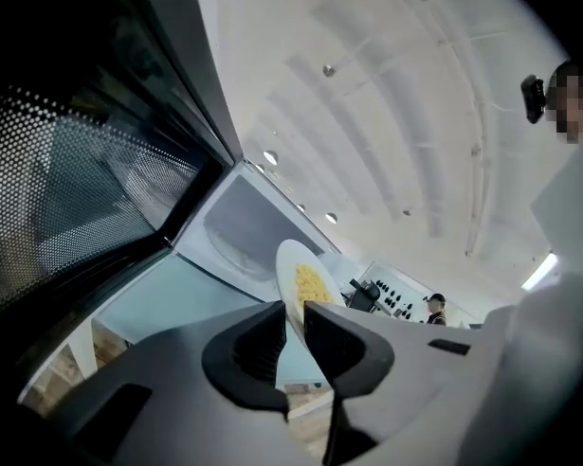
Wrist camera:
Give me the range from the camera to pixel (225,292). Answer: I'd say 308 mm.
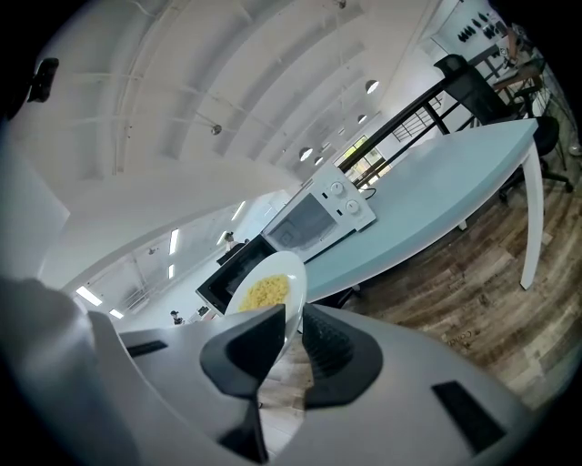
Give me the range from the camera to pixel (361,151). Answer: I'd say 929 mm.
